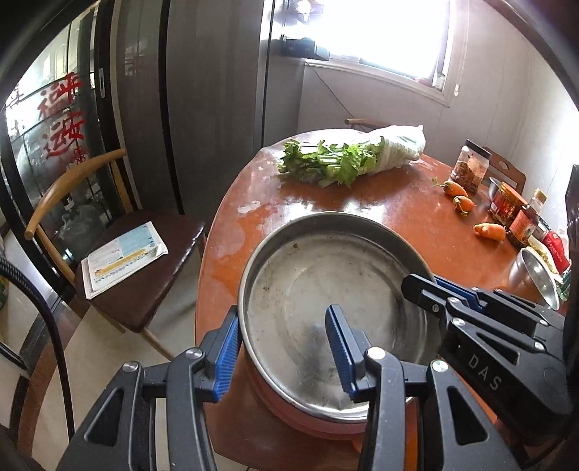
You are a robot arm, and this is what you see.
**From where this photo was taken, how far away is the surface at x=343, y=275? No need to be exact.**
roughly 156 mm

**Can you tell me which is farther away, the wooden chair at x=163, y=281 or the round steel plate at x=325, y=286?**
the wooden chair

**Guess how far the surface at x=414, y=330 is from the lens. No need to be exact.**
roughly 134 mm

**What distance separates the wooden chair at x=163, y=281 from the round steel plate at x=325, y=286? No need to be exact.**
roughly 543 mm

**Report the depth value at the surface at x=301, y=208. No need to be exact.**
roughly 276 mm

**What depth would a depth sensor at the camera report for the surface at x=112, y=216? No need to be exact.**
roughly 1199 mm

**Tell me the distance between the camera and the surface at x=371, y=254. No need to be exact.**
roughly 166 mm

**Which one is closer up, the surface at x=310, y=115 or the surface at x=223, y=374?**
the surface at x=223, y=374

